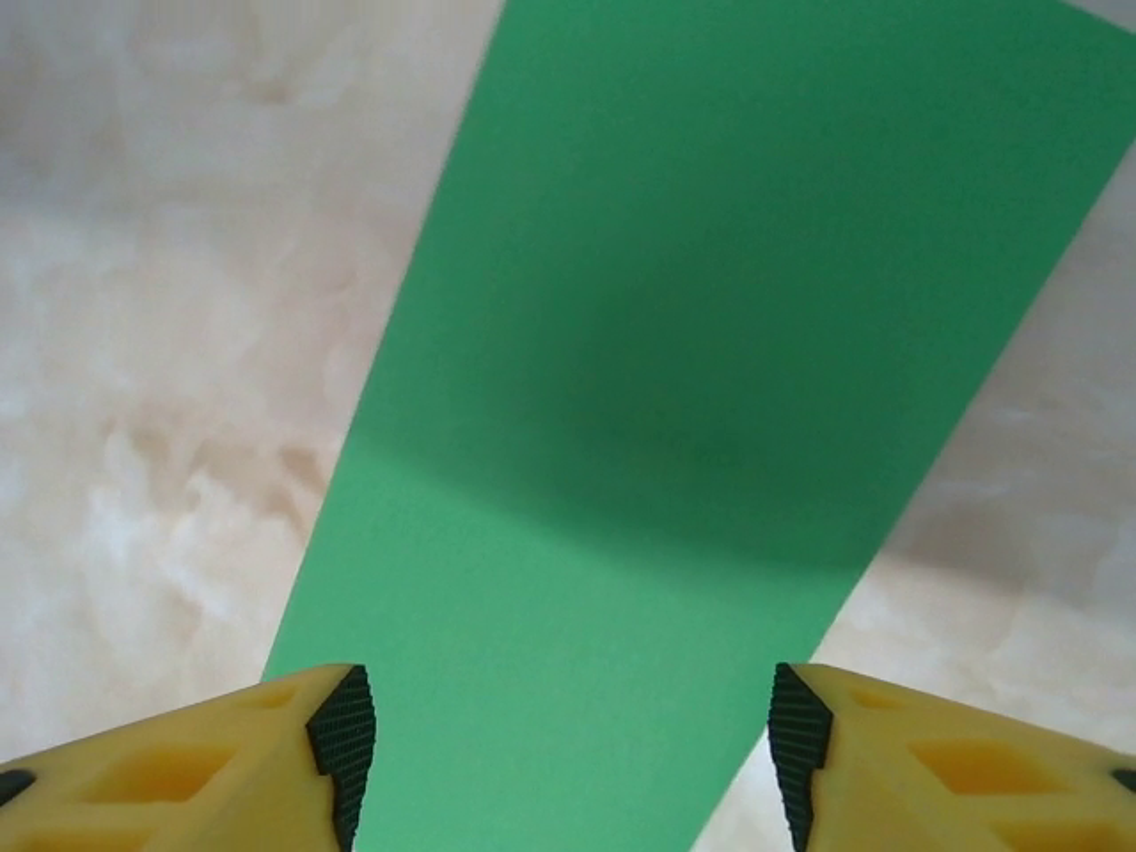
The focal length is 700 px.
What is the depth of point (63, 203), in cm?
14.2
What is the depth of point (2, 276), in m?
0.149
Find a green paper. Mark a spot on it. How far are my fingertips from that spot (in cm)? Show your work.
Where the fingertips would meet: at (572, 697), depth ≈ 9.3 cm
Green paper: at (739, 240), depth ≈ 11.3 cm
Forward = object depth − fingertip depth = 11.3 − 9.3 = 2.0 cm
Right of the fingertips ≈ 2.7 cm
Down from the fingertips ≈ -6.7 cm
Total distance = √(forward² + right² + down²) = √(2.0² + 2.7² + (-6.7)²) = 7.5 cm
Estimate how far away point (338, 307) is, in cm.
13.2
